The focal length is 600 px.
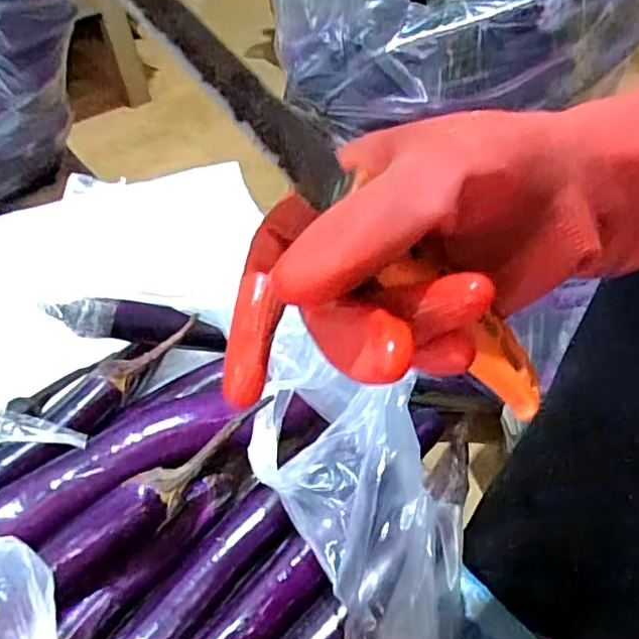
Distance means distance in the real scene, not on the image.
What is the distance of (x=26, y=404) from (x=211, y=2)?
157.7 centimetres

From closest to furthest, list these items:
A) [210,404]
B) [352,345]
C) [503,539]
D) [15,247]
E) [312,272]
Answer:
1. [312,272]
2. [352,345]
3. [503,539]
4. [210,404]
5. [15,247]

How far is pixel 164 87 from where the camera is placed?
139.9 cm

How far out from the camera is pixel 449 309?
178mm

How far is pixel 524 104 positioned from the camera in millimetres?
875

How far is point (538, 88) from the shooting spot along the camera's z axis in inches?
33.88

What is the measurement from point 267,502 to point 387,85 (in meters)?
0.59

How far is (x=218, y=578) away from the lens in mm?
458

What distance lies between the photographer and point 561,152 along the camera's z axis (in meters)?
0.19

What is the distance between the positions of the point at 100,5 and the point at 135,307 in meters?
0.82

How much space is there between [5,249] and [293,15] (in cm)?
48.5

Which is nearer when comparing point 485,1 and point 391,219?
point 391,219

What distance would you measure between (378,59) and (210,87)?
70.5 cm

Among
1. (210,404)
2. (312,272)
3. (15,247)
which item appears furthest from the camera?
(15,247)

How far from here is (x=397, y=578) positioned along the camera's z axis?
36.8 centimetres

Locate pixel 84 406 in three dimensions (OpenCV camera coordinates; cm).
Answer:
(-20.2, 7.6, 52.7)

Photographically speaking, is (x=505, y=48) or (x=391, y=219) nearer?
(x=391, y=219)

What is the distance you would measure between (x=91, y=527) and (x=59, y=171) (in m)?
0.66

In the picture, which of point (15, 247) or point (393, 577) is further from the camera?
point (15, 247)

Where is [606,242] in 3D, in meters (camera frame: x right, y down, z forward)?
(0.106, -0.028, 0.218)

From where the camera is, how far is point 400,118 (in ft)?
2.76

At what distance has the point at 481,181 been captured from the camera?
0.577 feet

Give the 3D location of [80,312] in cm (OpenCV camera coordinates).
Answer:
(-21.1, -0.5, 54.5)
